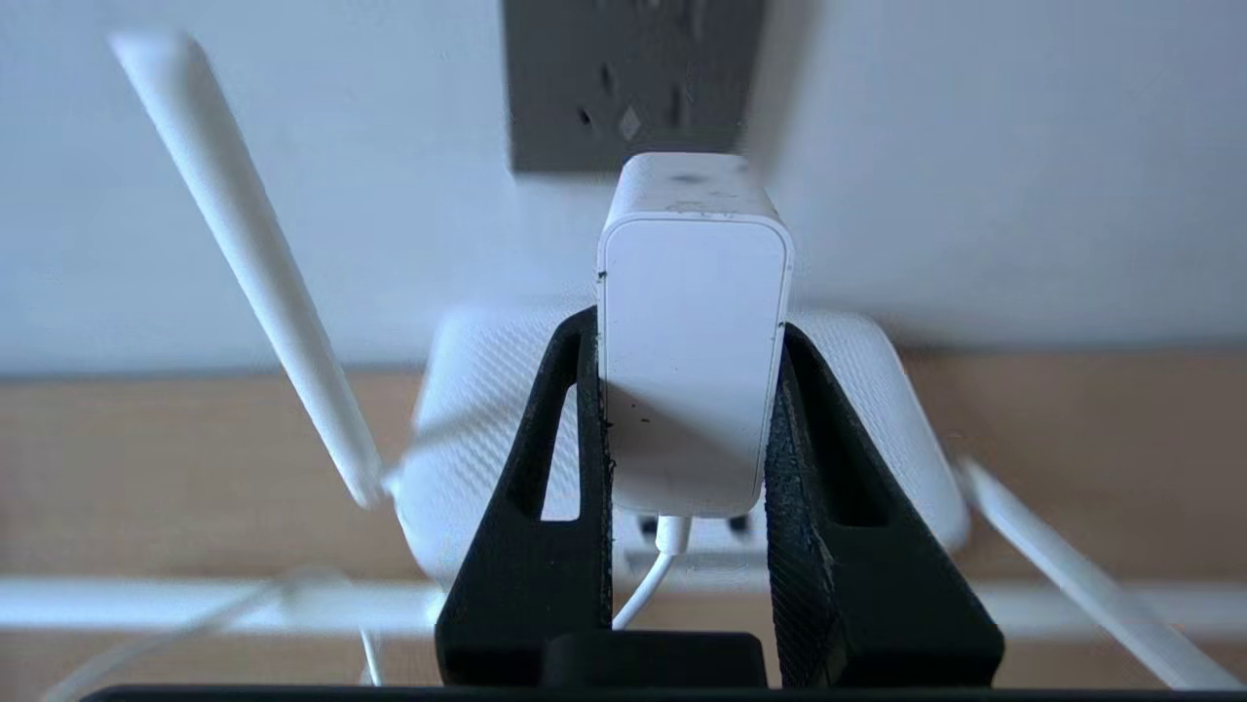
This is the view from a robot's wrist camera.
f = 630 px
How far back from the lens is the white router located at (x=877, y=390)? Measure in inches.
10.8 in from the camera.
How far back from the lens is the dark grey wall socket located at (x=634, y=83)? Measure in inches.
8.6 in from the camera.
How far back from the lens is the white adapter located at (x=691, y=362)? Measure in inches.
4.1 in from the camera.
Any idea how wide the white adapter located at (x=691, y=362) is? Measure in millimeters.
About 29 mm, judging by the image.
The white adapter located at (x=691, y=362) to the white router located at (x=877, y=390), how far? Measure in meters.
About 0.198 m apart.
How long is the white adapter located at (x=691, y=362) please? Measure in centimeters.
Approximately 6.9 cm.
